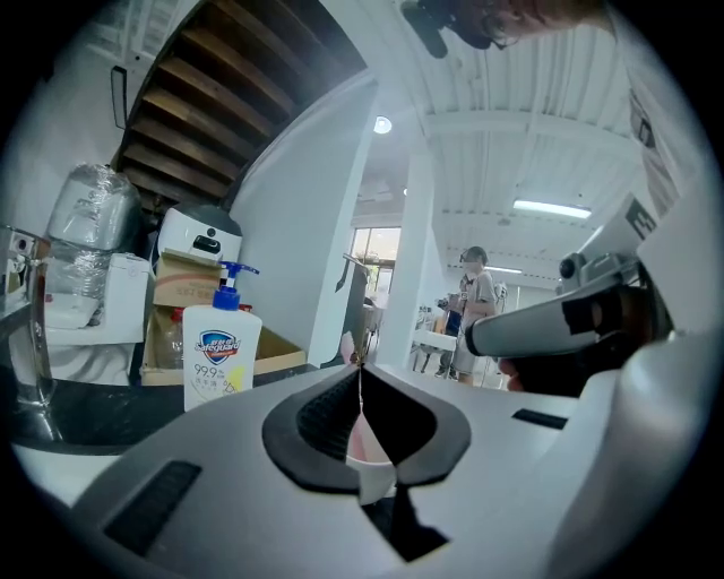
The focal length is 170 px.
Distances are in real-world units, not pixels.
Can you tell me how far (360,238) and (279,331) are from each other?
535.6cm

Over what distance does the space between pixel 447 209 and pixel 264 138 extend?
2910 millimetres

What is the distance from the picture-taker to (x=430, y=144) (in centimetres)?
147.2

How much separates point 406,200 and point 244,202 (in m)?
1.591

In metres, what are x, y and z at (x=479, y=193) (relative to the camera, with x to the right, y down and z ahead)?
(1.789, -1.402, 2.088)

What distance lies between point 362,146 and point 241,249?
3.805ft

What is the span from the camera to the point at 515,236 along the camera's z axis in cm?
277.3

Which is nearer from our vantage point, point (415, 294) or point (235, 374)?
point (235, 374)

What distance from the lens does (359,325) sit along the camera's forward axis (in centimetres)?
142.8

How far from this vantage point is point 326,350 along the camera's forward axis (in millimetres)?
1107

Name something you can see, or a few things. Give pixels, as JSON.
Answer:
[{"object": "cup", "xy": [370, 448]}]

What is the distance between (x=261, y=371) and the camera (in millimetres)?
488

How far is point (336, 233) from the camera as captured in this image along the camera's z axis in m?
0.735

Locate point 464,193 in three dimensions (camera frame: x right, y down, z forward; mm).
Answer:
(1598, -1430, 2204)

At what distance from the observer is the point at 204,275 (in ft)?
2.093

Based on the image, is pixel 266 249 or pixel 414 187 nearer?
pixel 266 249

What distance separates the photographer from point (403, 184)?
296.6 cm

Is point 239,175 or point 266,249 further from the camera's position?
point 239,175
